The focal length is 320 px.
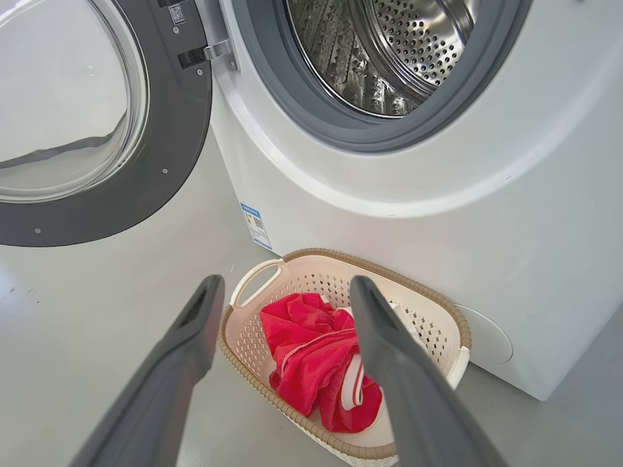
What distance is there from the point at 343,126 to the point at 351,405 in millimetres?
359

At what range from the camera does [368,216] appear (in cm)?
45.0

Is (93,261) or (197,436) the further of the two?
(93,261)

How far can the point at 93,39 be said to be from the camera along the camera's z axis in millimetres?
370

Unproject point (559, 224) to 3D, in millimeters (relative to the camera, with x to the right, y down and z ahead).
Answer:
(213, -8, 295)

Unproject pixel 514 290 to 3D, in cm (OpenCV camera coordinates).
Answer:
(21.8, 6.3, 36.3)

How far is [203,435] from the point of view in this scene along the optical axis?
1.515 ft

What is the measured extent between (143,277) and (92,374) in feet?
0.909

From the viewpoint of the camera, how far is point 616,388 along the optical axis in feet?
1.491

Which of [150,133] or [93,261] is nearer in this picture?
[150,133]

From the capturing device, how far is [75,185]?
0.436 meters

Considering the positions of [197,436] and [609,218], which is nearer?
[609,218]

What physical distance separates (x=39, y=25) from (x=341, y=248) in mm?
486

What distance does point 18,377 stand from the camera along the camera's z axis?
24.07 inches

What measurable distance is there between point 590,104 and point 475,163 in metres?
0.101

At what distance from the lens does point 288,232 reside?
638 millimetres

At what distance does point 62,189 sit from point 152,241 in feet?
1.781

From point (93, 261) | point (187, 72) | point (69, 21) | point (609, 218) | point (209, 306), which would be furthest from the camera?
point (93, 261)

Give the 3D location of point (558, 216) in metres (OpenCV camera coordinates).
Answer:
(0.209, -0.014, 0.293)

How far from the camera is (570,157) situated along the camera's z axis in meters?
0.264

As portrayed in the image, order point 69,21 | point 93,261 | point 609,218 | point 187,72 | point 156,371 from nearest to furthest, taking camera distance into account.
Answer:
1. point 156,371
2. point 609,218
3. point 69,21
4. point 187,72
5. point 93,261

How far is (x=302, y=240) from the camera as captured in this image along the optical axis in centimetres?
61.5

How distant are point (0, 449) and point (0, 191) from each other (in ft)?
1.657
